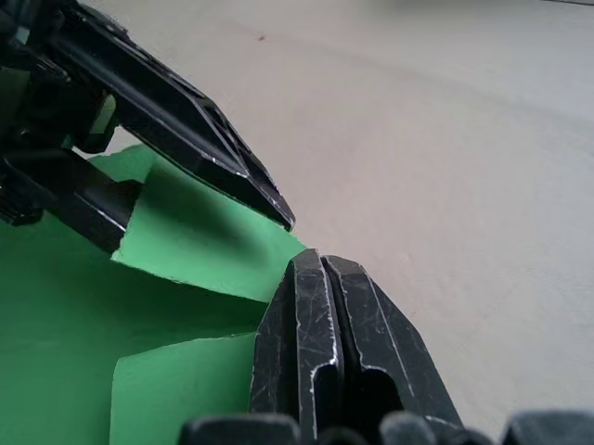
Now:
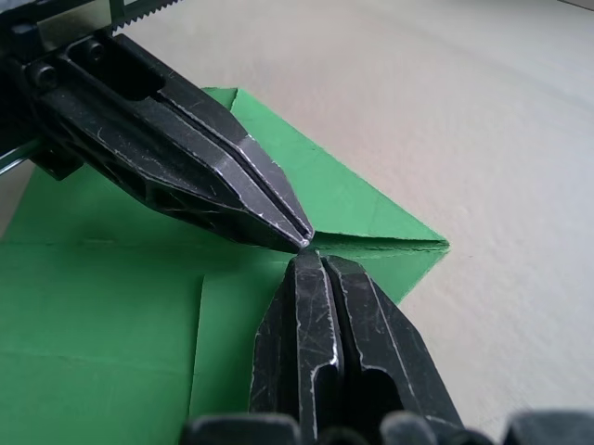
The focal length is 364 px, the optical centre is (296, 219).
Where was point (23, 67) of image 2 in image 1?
moved
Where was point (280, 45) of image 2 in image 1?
[228, 103]
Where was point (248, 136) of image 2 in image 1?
moved
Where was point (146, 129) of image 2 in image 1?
moved
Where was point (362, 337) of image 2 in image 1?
on the gripper
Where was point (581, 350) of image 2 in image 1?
hidden
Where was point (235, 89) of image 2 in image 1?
hidden
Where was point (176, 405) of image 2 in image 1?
out of view
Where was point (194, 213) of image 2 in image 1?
moved
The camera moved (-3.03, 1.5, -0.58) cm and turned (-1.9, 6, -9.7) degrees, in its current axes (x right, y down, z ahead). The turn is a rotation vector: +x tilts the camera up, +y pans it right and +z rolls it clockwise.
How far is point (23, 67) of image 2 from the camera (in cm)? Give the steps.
Same point in image 1: it moved, so can't triangulate
Depth ≈ 8.1 cm
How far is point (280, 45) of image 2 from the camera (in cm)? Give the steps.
Same point in image 1: (228, 103)
Lens distortion: small
Corrected for the turn = (228, 103) rotated by (1.9, -6, 9.7) degrees = (209, 73)
Parallax in x = 209 − 280 = -71 px
Pixels from centre = 209 − 296 = -87 px
Depth = (focal length × move right − pixels from centre × move ahead) ÷ parallax = (364 × (-3.03) − (-87) × (-0.58)) ÷ (-71) = (-1102.92 − 50.46) ÷ (-71) = -1153.38 ÷ (-71) = 16.2 cm
